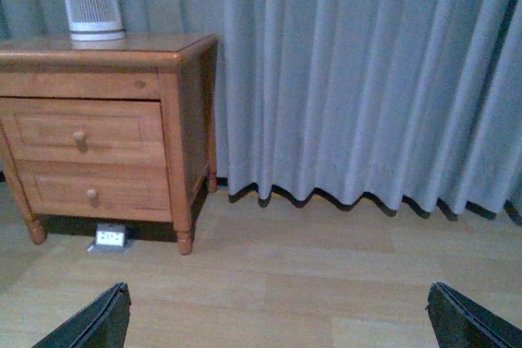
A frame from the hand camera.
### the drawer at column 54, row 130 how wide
140 millimetres

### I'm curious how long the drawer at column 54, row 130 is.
365 millimetres

